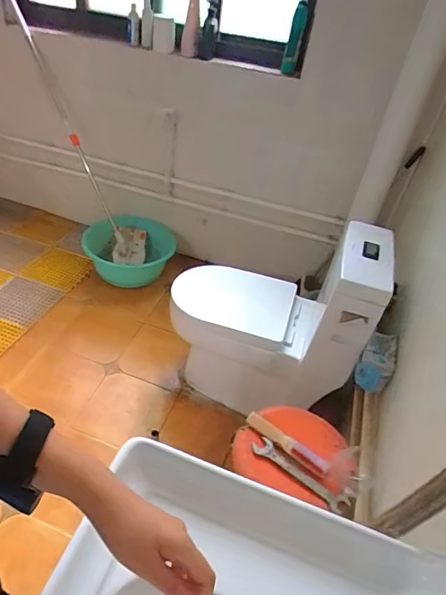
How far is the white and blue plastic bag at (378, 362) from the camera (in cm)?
115.0
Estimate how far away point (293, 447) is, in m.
0.967
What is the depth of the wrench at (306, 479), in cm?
93.7
